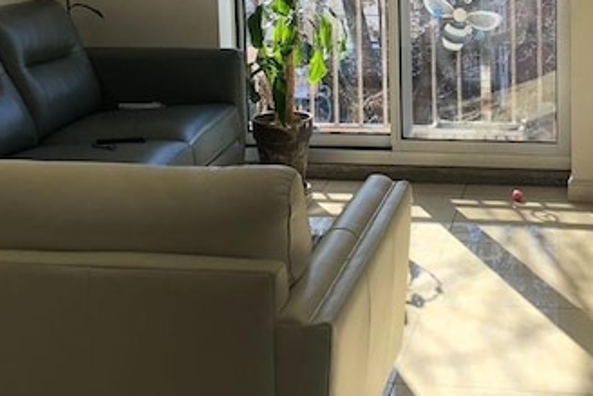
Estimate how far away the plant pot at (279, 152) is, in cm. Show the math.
Opposite edges: (304, 113), (304, 187)
Physical size ≈ 30.4 cm
Size in the image = 187 - 113 = 74 px
Focal length ≈ 1250 px
Depth = focal length * physical size / size in the image = 1250 * 30.4 / 74 = 513.5 cm
